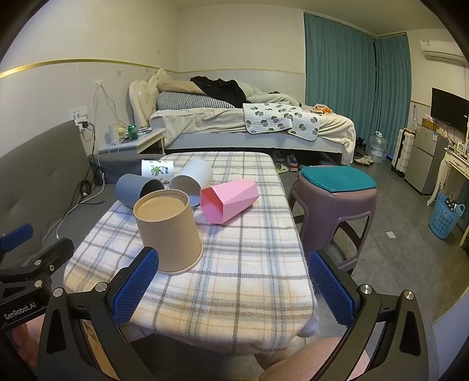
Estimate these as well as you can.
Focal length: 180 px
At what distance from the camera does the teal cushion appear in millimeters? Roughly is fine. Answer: 552mm
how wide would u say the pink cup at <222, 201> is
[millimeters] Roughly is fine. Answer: 57mm
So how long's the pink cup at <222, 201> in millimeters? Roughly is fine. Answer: 108mm
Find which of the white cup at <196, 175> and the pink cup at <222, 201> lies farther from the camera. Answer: The white cup
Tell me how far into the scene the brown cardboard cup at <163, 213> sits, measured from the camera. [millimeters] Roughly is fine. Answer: 204mm
